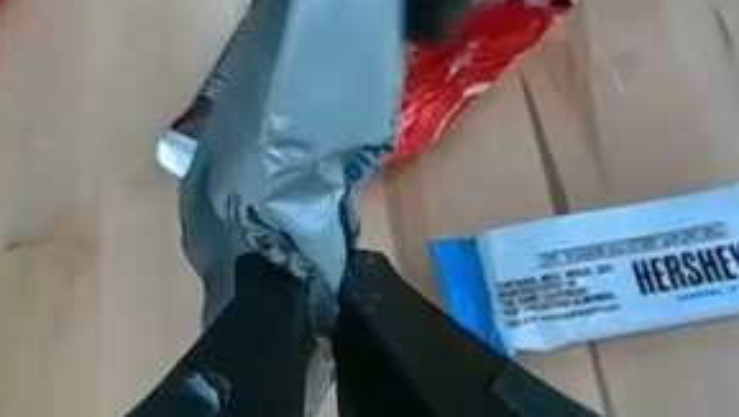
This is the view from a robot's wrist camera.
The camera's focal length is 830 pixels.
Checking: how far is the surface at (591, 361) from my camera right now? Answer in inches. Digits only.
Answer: 8.4
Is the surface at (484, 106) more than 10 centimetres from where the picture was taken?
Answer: Yes
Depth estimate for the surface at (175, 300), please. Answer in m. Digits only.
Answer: 0.234
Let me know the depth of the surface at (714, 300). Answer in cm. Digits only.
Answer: 20.6
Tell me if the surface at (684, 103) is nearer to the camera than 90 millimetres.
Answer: No
